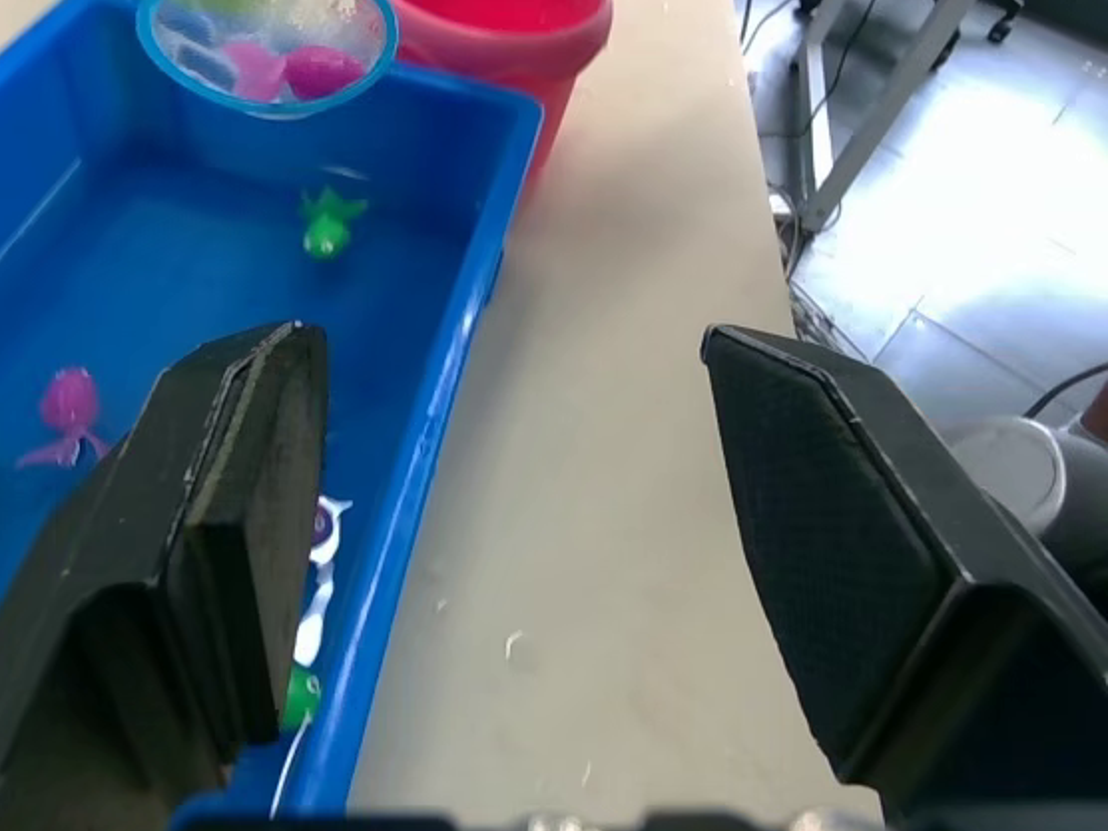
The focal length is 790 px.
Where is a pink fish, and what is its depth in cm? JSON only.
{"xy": [68, 405], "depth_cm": 26.1}
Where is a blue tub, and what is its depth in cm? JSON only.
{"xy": [78, 212], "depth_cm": 31.3}
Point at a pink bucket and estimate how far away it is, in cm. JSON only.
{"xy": [503, 6], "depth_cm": 37.7}
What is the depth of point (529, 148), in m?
0.295
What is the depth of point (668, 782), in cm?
24.4
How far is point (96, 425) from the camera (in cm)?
27.0
